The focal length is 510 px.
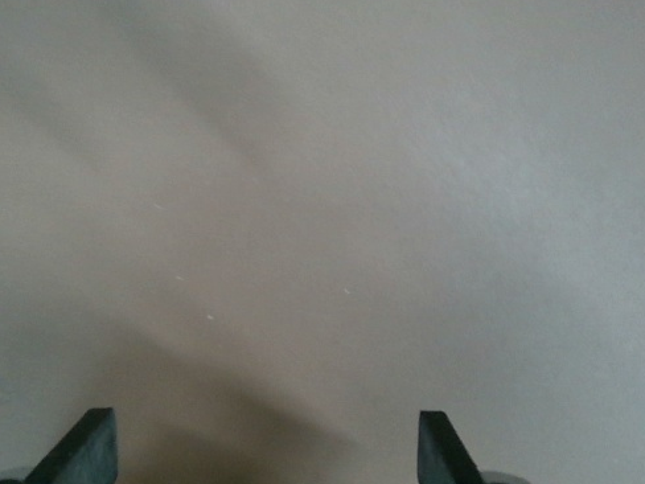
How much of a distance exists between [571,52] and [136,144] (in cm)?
25.5

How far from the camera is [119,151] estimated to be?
0.305 m

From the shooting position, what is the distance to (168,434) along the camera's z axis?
393 millimetres

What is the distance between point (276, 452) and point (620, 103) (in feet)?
1.107

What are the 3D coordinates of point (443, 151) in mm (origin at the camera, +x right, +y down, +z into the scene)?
(72, -54, 309)

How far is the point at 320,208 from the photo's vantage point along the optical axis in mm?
322

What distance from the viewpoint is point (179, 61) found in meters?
0.286

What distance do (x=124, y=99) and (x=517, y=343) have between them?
304 millimetres

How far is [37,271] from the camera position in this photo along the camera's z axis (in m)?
0.336

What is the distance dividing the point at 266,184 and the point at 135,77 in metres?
0.097

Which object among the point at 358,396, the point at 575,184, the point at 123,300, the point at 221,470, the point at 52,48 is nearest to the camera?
the point at 52,48

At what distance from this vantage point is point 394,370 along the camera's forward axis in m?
0.372

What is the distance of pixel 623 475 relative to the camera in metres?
0.417

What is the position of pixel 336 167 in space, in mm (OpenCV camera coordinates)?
(8, -45, 312)

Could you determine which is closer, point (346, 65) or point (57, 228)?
point (346, 65)

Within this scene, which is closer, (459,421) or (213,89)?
(213,89)

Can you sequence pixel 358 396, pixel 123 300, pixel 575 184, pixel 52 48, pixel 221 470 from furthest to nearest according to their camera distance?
pixel 221 470
pixel 358 396
pixel 123 300
pixel 575 184
pixel 52 48

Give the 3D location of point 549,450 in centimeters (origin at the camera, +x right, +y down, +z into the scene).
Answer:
(17.7, 16.3, 40.5)

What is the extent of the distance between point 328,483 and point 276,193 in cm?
24.9

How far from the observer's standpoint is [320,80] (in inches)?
11.49

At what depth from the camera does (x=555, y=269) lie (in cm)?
34.2

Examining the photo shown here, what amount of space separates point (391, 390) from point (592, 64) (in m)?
0.247

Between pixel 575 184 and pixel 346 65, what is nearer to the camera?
pixel 346 65
